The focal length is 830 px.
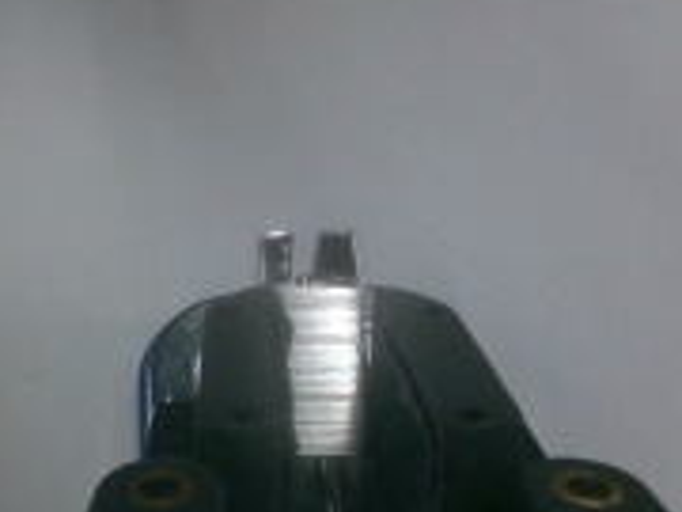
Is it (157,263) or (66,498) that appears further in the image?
(157,263)

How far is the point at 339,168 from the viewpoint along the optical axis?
0.599 feet

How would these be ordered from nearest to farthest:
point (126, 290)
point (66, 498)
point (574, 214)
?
point (66, 498) → point (126, 290) → point (574, 214)

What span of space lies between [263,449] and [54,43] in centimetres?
15.4

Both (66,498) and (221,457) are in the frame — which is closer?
(221,457)

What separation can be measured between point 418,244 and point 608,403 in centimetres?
4.8

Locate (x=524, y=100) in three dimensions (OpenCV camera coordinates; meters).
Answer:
(0.042, -0.036, 0.198)

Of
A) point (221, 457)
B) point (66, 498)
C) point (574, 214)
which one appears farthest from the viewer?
point (574, 214)

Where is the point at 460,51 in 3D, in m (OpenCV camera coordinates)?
(0.028, -0.049, 0.205)

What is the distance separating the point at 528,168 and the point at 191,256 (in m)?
0.076

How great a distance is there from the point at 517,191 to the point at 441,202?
0.017 meters

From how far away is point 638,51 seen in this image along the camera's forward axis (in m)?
0.210

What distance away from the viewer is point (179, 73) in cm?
19.4

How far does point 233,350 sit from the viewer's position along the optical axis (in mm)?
87

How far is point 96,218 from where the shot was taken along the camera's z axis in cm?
17.0

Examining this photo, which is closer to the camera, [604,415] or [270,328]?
[270,328]

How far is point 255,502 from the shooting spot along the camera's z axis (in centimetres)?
7.2

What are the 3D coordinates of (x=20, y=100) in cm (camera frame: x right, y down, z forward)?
(-7.4, -3.6, 18.5)

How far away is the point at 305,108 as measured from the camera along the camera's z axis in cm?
19.1

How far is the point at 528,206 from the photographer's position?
18.2 cm

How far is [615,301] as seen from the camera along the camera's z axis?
17.1 centimetres

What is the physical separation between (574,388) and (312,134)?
0.078 m
